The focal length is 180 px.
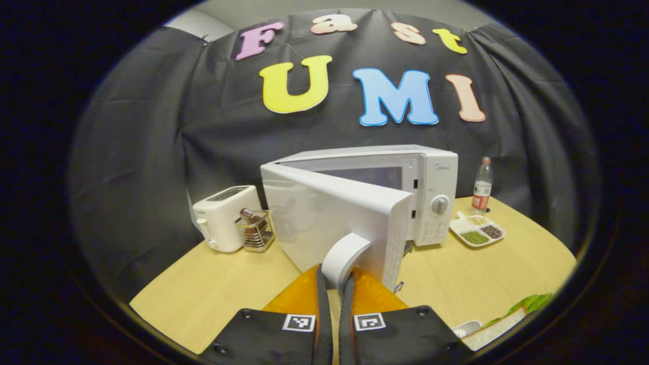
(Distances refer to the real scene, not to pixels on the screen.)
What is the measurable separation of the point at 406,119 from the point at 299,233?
68.4 cm

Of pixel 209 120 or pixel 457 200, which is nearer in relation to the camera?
pixel 457 200

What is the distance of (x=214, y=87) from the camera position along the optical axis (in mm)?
675

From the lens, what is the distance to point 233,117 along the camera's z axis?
69.6cm

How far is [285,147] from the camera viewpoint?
0.726m

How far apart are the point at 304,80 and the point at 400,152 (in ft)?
1.960

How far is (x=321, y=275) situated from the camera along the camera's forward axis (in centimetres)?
11.5

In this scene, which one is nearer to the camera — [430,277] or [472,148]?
[430,277]

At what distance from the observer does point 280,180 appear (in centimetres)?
26.1

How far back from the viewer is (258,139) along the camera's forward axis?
2.351 feet

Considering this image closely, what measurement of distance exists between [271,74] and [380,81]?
490 millimetres

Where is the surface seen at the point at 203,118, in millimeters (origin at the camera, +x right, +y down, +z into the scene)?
(-623, -376, 700)

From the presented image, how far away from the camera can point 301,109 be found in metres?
0.679

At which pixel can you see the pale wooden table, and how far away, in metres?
[209,293], 0.269 metres

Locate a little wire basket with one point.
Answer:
(255,233)

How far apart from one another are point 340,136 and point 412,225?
489 mm

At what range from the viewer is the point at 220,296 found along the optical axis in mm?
265

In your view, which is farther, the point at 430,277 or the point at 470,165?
the point at 470,165

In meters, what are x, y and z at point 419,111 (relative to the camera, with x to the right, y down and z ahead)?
(0.409, -0.352, 0.636)
